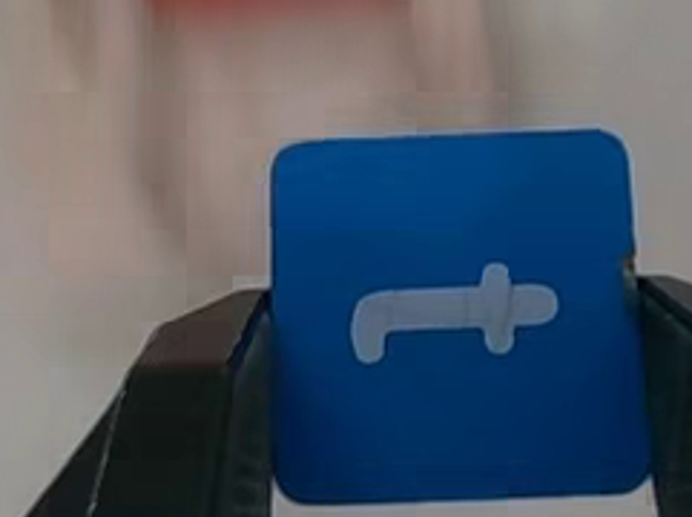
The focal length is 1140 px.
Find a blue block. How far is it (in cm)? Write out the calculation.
Location: (452, 314)
Edges: (452, 135), (462, 497)
Size in the image = √((462 - 452)² + (497 - 135)²) = 362 px
Physical size ≈ 3.2 cm
Distance = focal length · physical size / size in the image = 1140 · 3.2 / 362 = 10.1 cm
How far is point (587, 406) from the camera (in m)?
0.095
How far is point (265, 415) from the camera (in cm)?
9.0
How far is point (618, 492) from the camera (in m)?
0.094
